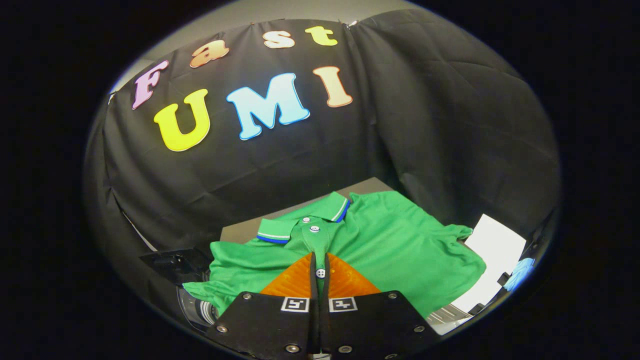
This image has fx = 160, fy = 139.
Prompt: Along the viewing direction, how far away is the spot at pixel (199, 106)? Answer in inches.
Response: ~19.7 inches.

Prompt: Depth estimate for the spot at pixel (336, 297), please. Answer in inches.
Response: ~2.9 inches.

Prompt: What's the depth to the spot at pixel (315, 146)? Answer in inches.
Response: ~31.4 inches.

